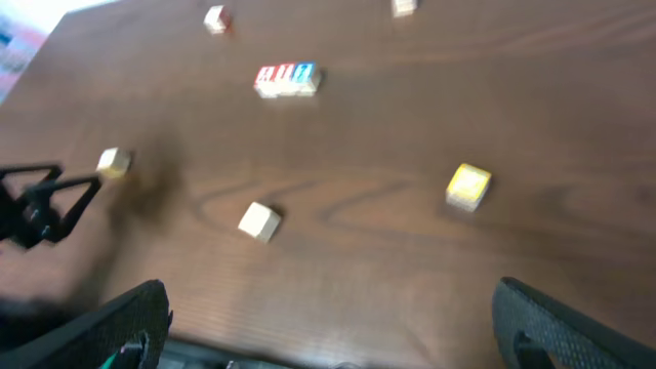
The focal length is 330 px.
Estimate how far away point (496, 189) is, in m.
0.346
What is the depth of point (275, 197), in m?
0.429
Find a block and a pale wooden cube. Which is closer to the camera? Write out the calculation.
Block: pixel (469, 182), depth ≈ 32.7 cm
Pale wooden cube: pixel (115, 160), depth ≈ 52.4 cm
Compare the depths: 32.7 < 52.4
Closer to the camera: block
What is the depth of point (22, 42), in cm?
102.6
